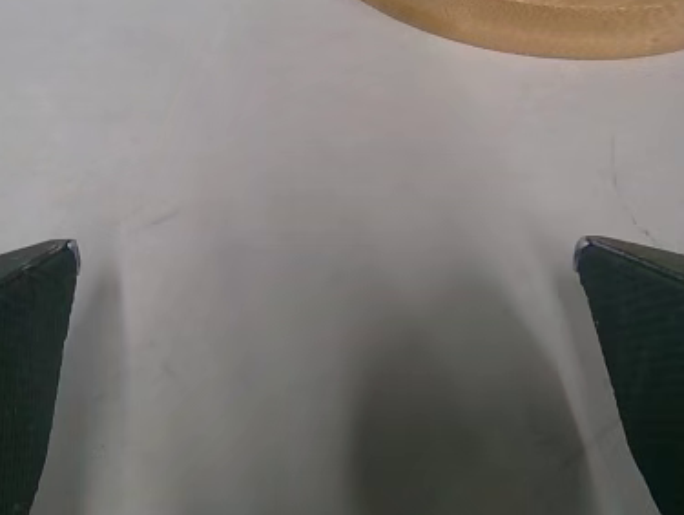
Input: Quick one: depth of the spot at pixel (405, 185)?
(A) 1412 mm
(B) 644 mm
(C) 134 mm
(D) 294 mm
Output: (C) 134 mm
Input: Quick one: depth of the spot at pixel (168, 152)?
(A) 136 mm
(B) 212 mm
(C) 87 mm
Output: (A) 136 mm
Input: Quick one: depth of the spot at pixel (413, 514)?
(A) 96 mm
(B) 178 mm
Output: (A) 96 mm
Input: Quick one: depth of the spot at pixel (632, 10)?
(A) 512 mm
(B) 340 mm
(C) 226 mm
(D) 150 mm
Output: (D) 150 mm
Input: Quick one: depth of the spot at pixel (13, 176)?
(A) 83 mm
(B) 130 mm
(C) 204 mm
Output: (B) 130 mm
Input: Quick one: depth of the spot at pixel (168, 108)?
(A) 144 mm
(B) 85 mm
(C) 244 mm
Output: (A) 144 mm
